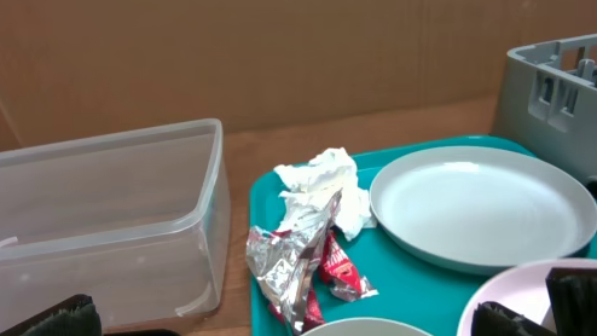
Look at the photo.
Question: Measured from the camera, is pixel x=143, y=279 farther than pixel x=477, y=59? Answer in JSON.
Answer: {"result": false}

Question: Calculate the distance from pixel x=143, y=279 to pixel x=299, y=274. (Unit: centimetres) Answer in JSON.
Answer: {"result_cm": 11.3}

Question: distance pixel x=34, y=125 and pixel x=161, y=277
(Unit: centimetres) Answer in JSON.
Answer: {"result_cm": 50.8}

